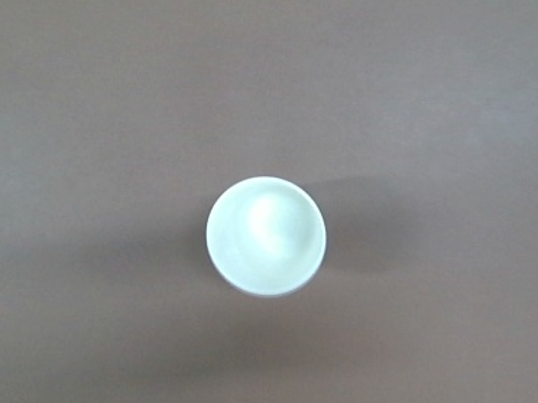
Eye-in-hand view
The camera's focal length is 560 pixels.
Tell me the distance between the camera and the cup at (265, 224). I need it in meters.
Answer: 0.42 m
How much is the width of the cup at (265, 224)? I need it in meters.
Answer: 0.09 m
